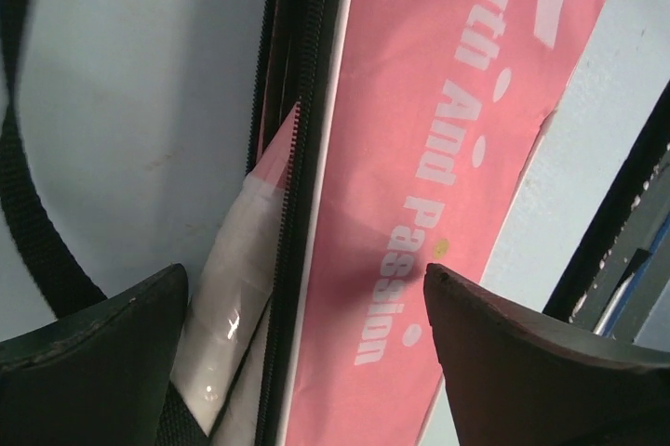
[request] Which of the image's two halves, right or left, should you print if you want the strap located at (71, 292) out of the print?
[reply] right
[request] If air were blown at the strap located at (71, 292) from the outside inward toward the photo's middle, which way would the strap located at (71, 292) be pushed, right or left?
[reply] right
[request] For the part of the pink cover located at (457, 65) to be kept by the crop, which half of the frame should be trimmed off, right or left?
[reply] left
